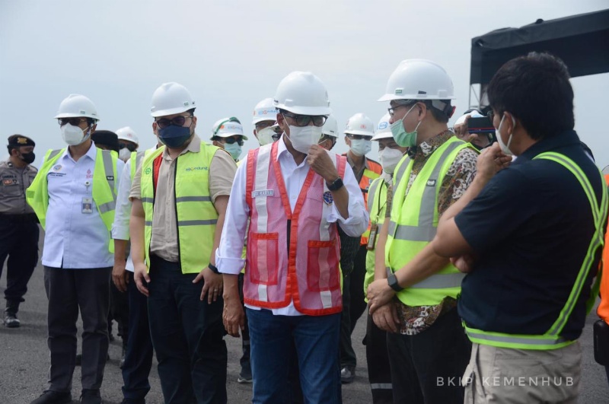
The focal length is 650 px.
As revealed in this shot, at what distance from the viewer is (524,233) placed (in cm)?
224

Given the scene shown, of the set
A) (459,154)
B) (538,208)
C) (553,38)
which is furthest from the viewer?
(553,38)

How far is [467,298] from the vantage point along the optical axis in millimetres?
2441

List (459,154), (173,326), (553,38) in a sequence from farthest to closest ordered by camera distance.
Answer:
(553,38) > (173,326) > (459,154)

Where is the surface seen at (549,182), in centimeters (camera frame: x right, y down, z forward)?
(83, -7, 219)

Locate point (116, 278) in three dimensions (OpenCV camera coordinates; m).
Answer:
(-1.36, 0.55, 4.67)

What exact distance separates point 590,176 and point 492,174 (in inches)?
14.7

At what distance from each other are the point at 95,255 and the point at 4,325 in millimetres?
3736

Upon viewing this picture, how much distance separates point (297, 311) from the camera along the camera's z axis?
11.0 feet

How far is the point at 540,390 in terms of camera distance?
7.41 ft

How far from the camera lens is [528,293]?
2258 mm

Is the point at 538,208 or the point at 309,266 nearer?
the point at 538,208

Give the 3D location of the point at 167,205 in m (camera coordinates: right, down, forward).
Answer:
(-0.89, 0.02, 4.20)

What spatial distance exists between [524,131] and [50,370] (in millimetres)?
4239

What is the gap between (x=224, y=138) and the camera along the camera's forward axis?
7.33m

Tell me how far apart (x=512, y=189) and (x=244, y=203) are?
1687 mm

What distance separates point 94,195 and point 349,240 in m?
2.39

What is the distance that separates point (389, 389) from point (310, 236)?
5.64ft

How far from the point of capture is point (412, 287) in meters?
2.97

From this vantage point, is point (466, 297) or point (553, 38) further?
point (553, 38)

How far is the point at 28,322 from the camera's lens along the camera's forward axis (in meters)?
8.25

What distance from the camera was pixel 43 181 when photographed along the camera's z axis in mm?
5266

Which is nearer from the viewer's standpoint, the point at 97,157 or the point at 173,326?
the point at 173,326
